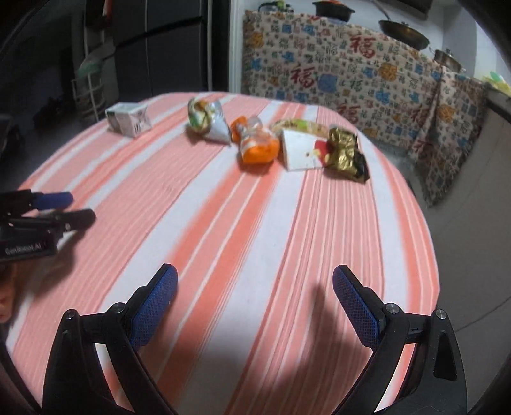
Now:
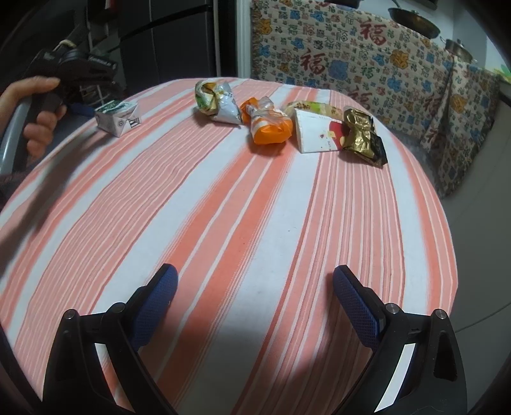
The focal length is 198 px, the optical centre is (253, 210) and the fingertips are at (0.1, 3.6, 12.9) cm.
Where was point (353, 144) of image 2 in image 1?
[336, 162]
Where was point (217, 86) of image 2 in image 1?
[209, 105]
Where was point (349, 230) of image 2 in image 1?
[331, 243]
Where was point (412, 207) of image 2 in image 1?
[393, 220]
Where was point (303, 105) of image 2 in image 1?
[290, 123]
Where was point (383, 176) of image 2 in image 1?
[365, 191]
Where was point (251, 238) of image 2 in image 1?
[240, 252]
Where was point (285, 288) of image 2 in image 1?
[271, 297]
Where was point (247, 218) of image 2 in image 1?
[236, 233]
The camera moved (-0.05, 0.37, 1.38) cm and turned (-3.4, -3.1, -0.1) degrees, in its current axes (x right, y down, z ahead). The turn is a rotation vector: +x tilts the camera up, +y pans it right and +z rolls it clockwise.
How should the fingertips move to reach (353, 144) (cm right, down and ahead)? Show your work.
Match in image 1: (336, 162)
Lens distortion: too large to triangulate
Depth by eye ≈ 18.1 cm
Right of the camera ≈ 10.5 cm
Down from the camera ≈ -7.0 cm
Offset = (right, down, depth) − fingertips = (10.5, -7.0, 18.1) − (0.1, 3.6, 12.9) = (10.4, -10.6, 5.2) cm
Between the fingers? no
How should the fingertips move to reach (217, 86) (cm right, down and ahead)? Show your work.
Match in image 1: (209, 105)
Lens distortion: too large to triangulate
Depth by eye ≈ 21.9 cm
Right of the camera ≈ -4.8 cm
Down from the camera ≈ -16.3 cm
Offset = (right, down, depth) − fingertips = (-4.8, -16.3, 21.9) − (0.1, 3.6, 12.9) = (-4.9, -19.9, 9.0) cm
Between the fingers? no
